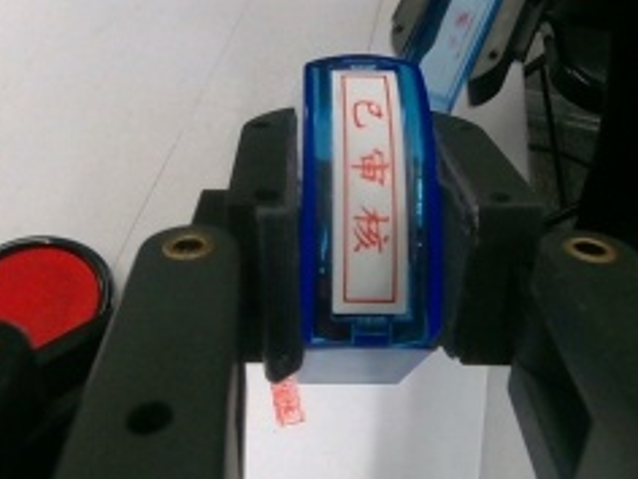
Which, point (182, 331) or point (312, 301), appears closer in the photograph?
point (182, 331)

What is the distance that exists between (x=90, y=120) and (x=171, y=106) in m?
0.046

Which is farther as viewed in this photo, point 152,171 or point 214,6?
point 214,6

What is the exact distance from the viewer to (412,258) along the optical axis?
9.3 cm

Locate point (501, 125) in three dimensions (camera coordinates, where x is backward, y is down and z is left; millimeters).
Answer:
(-362, -71, -113)

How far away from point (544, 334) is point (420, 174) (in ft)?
0.102

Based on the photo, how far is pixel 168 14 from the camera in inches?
15.62

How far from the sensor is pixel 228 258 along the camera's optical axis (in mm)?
77

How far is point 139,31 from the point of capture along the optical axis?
15.07 inches

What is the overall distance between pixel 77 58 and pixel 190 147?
10.8 centimetres

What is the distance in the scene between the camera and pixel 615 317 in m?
0.067

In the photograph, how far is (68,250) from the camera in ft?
0.862

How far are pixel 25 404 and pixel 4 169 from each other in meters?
0.280

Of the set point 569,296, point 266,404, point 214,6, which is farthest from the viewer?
point 214,6

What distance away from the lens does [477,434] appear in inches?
9.64

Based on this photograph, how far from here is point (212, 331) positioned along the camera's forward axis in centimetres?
6.5

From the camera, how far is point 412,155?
0.094 metres

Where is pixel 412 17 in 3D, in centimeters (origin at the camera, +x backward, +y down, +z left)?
(-19.9, -7.6, -3.2)

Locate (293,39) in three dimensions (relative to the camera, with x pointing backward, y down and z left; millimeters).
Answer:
(-393, -136, 17)

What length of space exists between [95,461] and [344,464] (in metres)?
0.197

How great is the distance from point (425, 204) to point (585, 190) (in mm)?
452

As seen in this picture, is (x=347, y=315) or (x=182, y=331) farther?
(x=347, y=315)

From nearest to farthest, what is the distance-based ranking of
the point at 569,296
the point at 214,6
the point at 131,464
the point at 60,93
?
the point at 131,464, the point at 569,296, the point at 60,93, the point at 214,6
